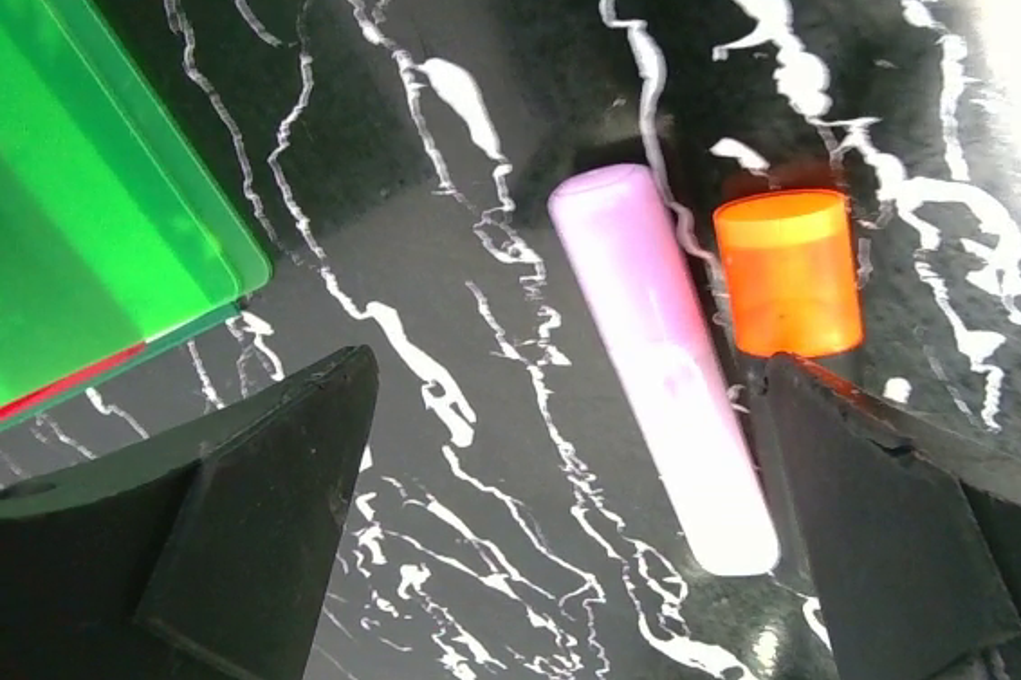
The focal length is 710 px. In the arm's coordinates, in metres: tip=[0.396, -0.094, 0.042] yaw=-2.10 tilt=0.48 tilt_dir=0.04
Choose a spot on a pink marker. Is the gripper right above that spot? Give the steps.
Pink marker: pixel (610, 219)
Spot straight below the gripper: (588, 328)
Error right in the image ~ 0.004 m
Error up in the image ~ 0.028 m
Image right, in the arm's axes = (cos(yaw), sin(yaw)) = (cos(-2.10), sin(-2.10)) = (-0.505, -0.863)
Image up, in the arm's axes = (-sin(yaw), cos(yaw)) = (0.863, -0.505)
Move = error right * image right + error up * image up = 0.004 * (-0.505, -0.863) + 0.028 * (0.863, -0.505) = (0.022, -0.018) m
Goal = tip + move = (0.396, -0.094) + (0.022, -0.018) = (0.418, -0.112) m
Distance to move = sqrt(0.022**2 + (-0.018)**2) = 0.028 m
Lined up (within 0.02 m)? 0.028 >= 0.02, so no
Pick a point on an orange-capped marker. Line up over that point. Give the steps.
Orange-capped marker: pixel (787, 255)
Spot straight below the gripper: (588, 328)
Error right in the image ~ 0.041 m
Error up in the image ~ 0.024 m
Image right, in the arm's axes = (cos(yaw), sin(yaw)) = (cos(-2.10), sin(-2.10)) = (-0.505, -0.863)
Image up, in the arm's axes = (-sin(yaw), cos(yaw)) = (0.863, -0.505)
Move = error right * image right + error up * image up = 0.041 * (-0.505, -0.863) + 0.024 * (0.863, -0.505) = (0.000, -0.048) m
Goal = tip + move = (0.396, -0.094) + (0.000, -0.048) = (0.396, -0.142) m
Distance to move = sqrt(0.000**2 + (-0.048)**2) = 0.048 m
Lined up before moving (within 0.02 m)? 0.048 >= 0.02, so no
